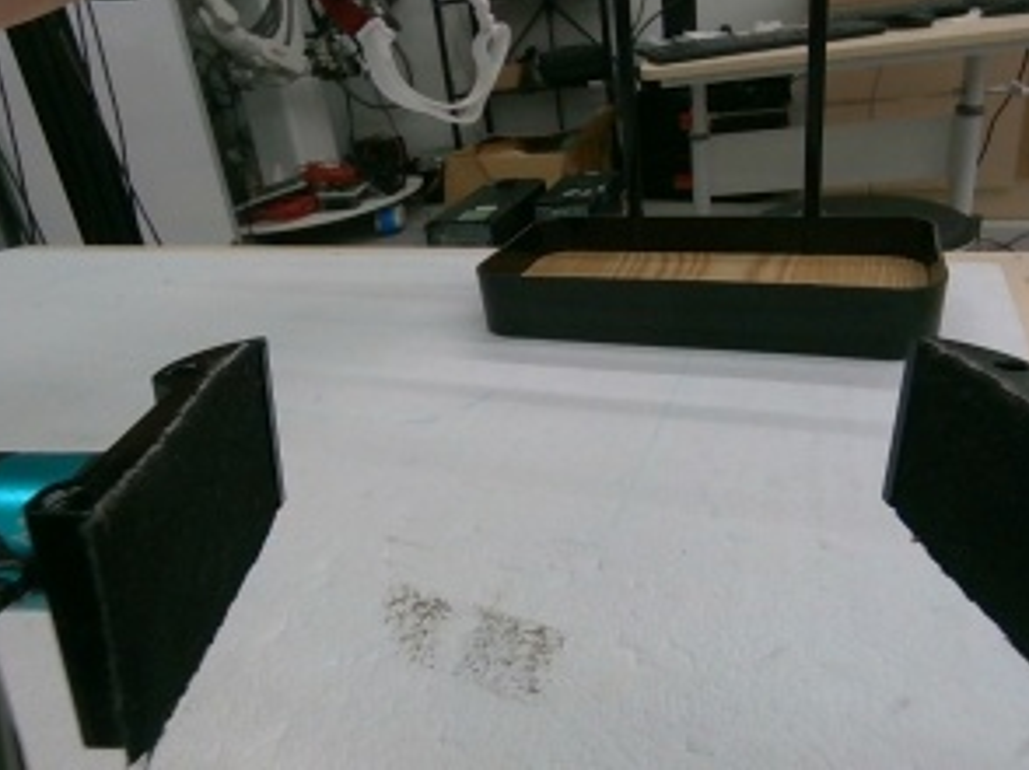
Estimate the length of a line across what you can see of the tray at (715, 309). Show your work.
Real size: about 18.8 cm
Edges: (481, 288), (943, 288)
Size in the image = 943 - 481 = 462 px
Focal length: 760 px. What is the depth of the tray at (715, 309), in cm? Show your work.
Distance = focal length * real size / size in the image = 760 * 18.8 / 462 = 30.9 cm
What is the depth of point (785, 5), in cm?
225.5
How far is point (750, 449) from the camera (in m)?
0.252
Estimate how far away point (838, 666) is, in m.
0.170
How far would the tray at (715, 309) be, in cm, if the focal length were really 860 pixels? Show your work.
Distance = focal length * real size / size in the image = 860 * 18.8 / 462 = 35.0 cm
